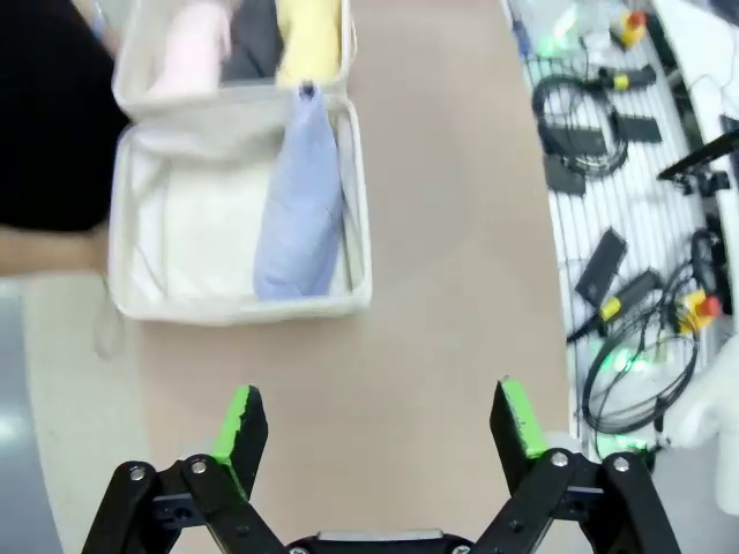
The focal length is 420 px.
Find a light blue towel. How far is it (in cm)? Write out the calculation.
Position in the image: (301, 218)
Edge pixels: (269, 189), (342, 203)
Span in the image = sqrt((342 - 269)^2 + (203 - 189)^2) = 74 px
Physical span: about 7.9 cm
Depth = focal length * physical span / span in the image = 420 * 7.9 / 74 = 44.8 cm
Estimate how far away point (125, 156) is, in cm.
41.9
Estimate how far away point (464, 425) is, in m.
0.521
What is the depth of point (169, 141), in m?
0.434
